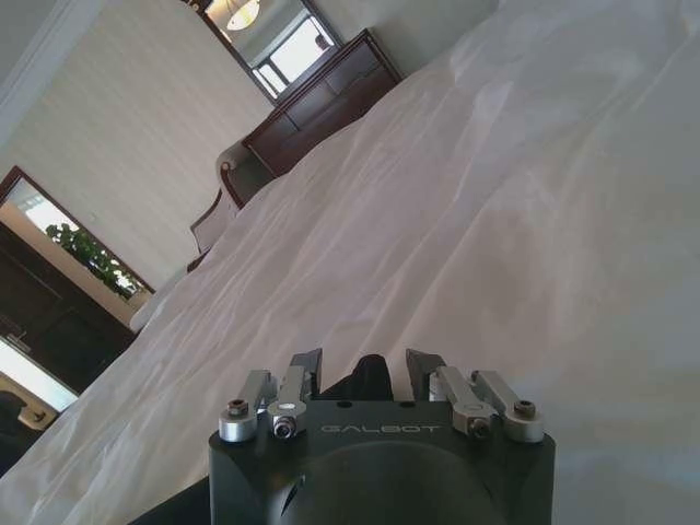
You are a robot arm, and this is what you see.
Q1. Is point (154, 424) located more distant from the camera compared to point (126, 50)?
A1. No

Q2. In this picture, how far from the camera is point (445, 308)? A rough figure will do.
A2. 1 foot

Q3. Give me the depth of point (279, 125). A rough figure will do.
A3. 10 feet

Q4. How far into the scene is point (95, 296), counting from the camera? A rough figure will do.
A4. 16 feet

Q5. How long would a straight line from point (126, 50) to point (445, 308) be? A rough figure will do.
A5. 13 feet

Q6. Depth-wise, which is further back, point (481, 114) or point (31, 365)?
A6. Point (31, 365)

